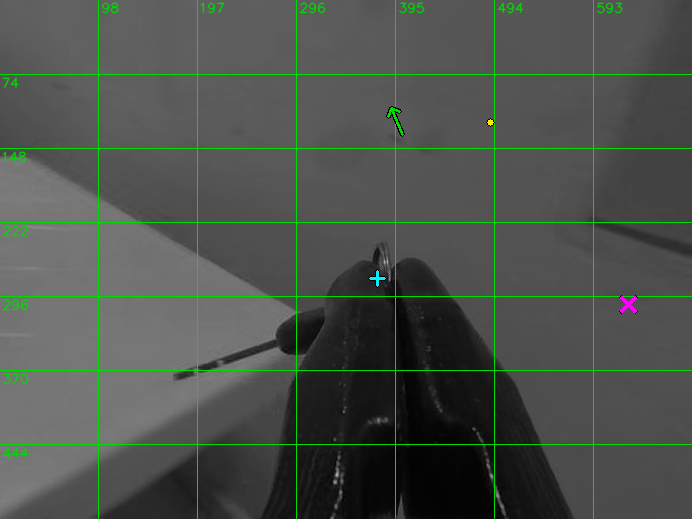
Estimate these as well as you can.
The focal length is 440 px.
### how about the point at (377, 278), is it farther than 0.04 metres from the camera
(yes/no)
Yes.

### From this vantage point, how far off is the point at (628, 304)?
About 0.336 metres.

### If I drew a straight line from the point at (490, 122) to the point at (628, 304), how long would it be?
About 0.181 metres.

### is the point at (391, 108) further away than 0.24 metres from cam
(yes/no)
Yes.

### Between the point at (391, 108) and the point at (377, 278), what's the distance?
About 0.374 metres.

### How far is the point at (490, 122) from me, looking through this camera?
About 0.374 metres.

